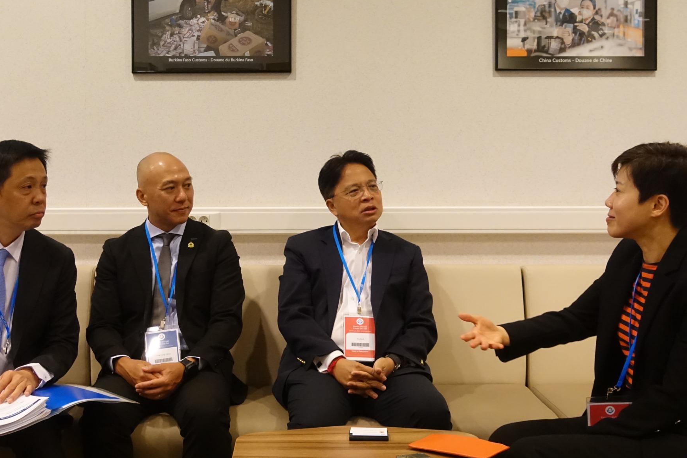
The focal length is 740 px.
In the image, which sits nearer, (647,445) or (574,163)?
(647,445)

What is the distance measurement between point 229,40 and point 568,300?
77.2 inches

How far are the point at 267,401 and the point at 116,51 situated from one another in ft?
5.94

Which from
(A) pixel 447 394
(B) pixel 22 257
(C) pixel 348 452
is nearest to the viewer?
(C) pixel 348 452

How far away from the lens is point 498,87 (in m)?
3.60

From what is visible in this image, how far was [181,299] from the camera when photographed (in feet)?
9.59

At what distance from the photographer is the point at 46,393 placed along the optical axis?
2392mm

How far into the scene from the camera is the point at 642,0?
360 centimetres

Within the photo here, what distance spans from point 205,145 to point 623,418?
2187mm

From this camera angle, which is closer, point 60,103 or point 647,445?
point 647,445

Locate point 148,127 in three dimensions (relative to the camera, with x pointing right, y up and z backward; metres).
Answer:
(-0.94, 0.49, -3.50)

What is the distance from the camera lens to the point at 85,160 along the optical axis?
3491mm

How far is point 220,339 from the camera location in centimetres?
286

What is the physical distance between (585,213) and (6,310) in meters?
2.59

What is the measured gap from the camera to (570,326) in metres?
2.59

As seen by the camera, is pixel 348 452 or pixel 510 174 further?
pixel 510 174

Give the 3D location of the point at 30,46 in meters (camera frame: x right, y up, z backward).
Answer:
(-1.52, 0.88, -3.44)

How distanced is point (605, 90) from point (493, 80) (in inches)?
20.9

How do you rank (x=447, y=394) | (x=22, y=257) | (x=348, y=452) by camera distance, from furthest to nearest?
(x=447, y=394), (x=22, y=257), (x=348, y=452)

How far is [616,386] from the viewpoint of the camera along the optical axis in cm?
238

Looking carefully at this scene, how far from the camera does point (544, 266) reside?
3.44 metres

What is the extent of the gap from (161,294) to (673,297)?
1.83 m

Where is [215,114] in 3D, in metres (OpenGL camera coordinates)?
(-0.62, 0.55, -3.52)
